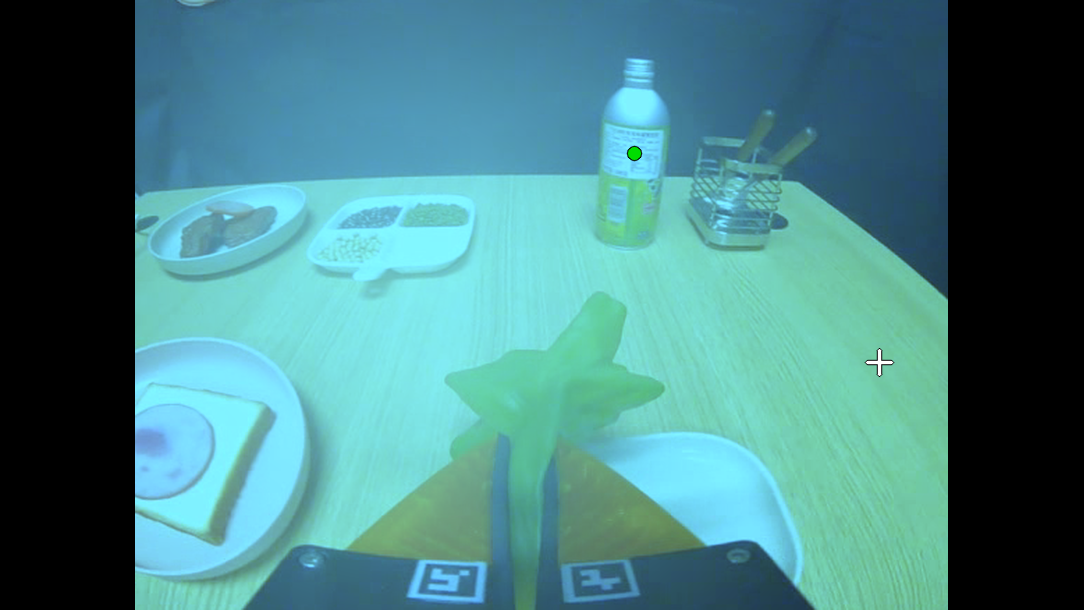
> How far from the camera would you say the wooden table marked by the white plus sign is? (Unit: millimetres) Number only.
277
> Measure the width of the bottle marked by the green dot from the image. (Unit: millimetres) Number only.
63
